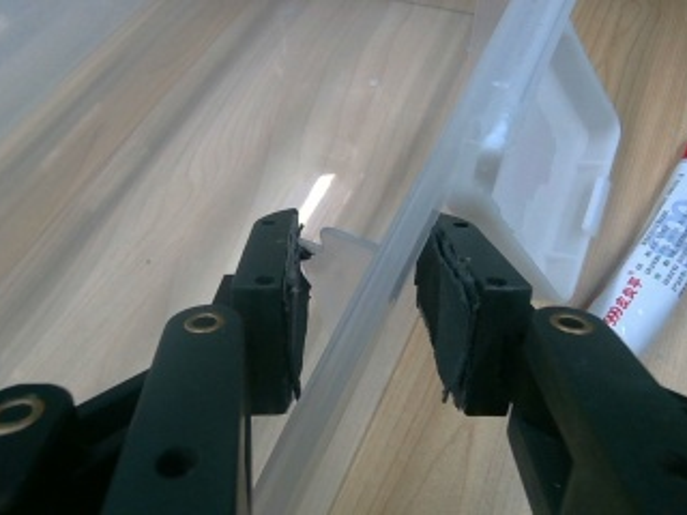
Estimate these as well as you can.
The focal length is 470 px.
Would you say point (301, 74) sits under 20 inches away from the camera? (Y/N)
Y
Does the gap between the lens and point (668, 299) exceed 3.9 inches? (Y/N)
Y
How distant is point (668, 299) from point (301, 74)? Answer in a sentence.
The segment joining point (301, 74) and point (668, 299) has a length of 7.9 inches.
